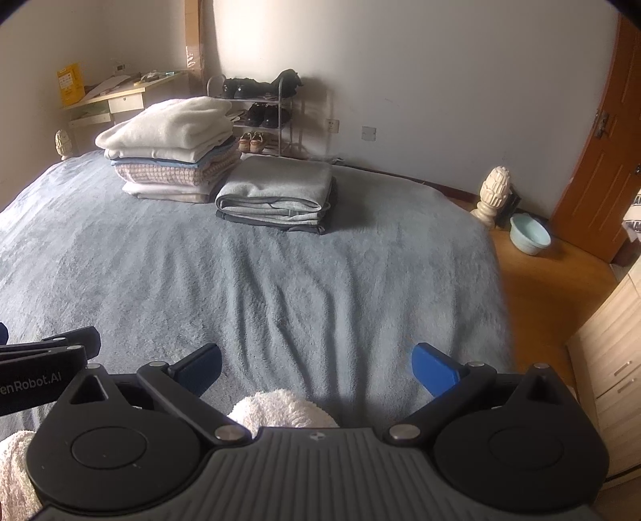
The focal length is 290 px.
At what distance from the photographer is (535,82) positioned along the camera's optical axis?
1.075 metres

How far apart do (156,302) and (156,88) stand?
4.445ft

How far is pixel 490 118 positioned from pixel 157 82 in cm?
183.1

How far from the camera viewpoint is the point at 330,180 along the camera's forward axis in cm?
69.0

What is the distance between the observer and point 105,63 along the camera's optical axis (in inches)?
47.08

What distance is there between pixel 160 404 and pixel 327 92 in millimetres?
1756

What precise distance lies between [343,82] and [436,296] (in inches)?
55.80

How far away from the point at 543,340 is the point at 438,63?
1501mm

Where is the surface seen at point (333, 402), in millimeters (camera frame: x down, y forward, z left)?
(178, 401, -20)

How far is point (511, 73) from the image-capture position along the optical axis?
1.106m

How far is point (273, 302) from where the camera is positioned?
503mm

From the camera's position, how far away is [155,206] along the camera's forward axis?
649mm

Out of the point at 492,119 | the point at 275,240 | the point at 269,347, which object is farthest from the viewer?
the point at 492,119

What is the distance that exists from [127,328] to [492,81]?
189.2 cm

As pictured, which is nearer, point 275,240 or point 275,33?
point 275,240

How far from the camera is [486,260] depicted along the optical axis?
611 mm

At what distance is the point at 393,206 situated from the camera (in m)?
0.716

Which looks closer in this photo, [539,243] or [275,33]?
[275,33]

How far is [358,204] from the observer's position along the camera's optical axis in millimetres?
704

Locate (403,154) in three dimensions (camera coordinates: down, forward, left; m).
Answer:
(-0.733, 1.652, -0.506)

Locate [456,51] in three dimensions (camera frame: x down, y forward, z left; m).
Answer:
(-1.201, 1.133, -0.733)

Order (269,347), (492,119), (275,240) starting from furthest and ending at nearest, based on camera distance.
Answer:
(492,119)
(275,240)
(269,347)

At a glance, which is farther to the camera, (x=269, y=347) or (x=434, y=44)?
(x=434, y=44)
